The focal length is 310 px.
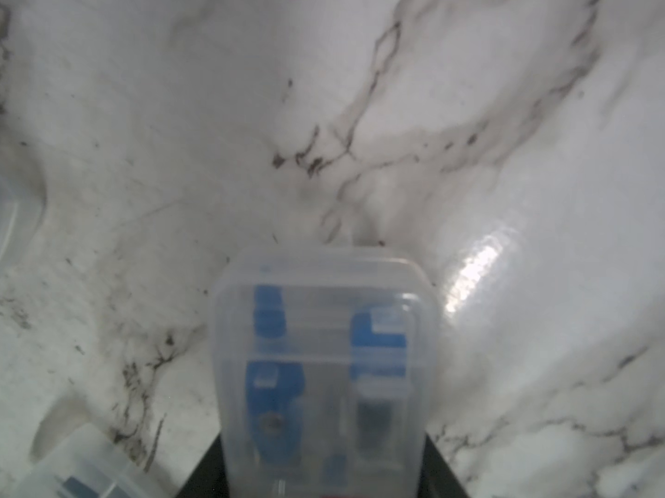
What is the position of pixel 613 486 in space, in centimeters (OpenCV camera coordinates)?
(8.3, 6.6, 9.4)

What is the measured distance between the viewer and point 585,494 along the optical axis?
0.313ft

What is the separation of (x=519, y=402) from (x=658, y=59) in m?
0.084

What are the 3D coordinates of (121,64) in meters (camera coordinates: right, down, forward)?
(-0.056, -0.045, 0.081)

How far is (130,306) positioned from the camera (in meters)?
0.097

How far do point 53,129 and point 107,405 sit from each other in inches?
3.38

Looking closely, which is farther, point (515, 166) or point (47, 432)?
point (47, 432)

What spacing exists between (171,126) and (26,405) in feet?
0.373

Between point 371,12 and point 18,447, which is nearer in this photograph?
point 371,12

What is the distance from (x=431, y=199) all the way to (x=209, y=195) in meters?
0.060

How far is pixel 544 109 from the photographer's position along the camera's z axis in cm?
7.4

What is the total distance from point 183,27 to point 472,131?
0.076 meters

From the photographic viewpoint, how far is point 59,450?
113mm

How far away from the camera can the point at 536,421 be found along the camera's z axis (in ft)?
0.301

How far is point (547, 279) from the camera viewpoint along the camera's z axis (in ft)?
0.271

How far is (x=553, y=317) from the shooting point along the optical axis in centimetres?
8.5

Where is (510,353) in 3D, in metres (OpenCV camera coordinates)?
(0.050, 0.027, 0.088)

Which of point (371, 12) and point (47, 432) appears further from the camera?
point (47, 432)

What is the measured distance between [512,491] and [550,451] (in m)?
0.018

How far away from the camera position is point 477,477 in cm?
9.8

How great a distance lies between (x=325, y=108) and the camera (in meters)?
0.079
